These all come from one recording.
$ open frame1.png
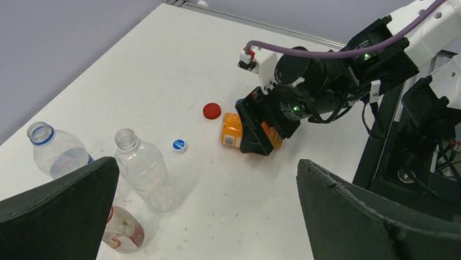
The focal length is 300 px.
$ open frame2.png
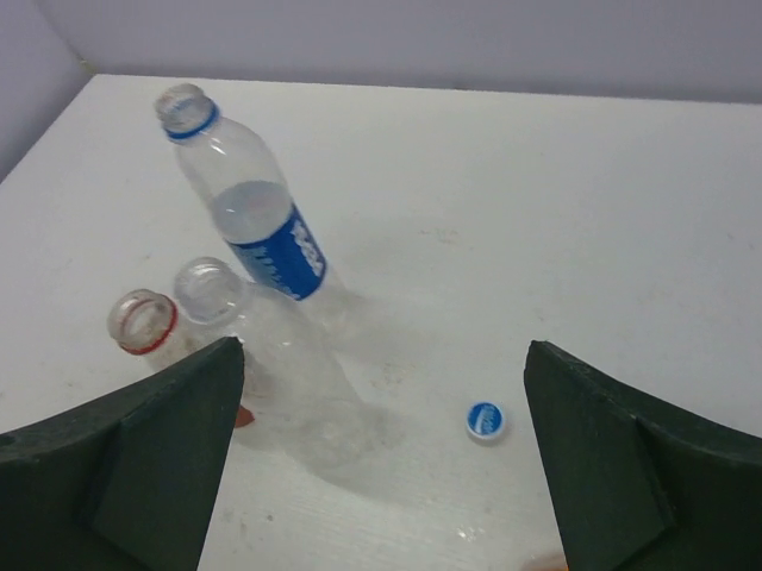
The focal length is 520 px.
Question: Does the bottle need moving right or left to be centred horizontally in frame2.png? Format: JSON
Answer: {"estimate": "right"}

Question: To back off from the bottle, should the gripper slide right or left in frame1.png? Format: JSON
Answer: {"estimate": "right"}

